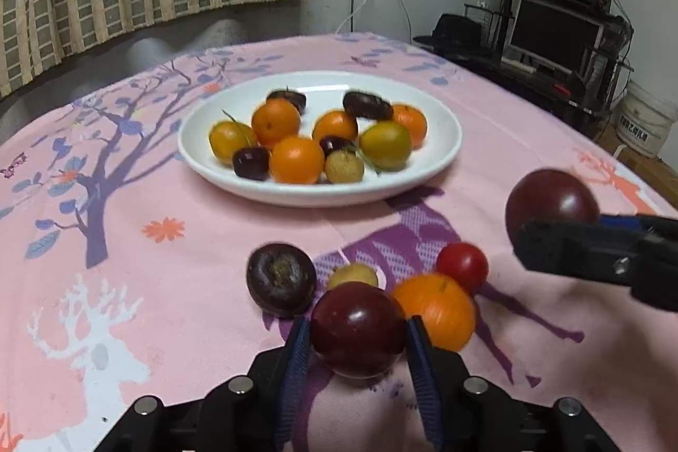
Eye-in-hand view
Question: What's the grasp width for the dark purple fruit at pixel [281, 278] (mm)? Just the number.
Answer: 36

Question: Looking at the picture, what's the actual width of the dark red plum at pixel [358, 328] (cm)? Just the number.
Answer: 3.8

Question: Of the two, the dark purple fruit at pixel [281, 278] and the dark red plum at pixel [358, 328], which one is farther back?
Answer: dark purple fruit

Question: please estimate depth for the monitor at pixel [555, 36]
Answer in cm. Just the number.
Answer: 97.9

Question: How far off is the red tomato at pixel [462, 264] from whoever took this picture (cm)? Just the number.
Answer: 16.7

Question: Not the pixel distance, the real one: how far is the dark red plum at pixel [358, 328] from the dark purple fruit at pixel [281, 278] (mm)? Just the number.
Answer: 59

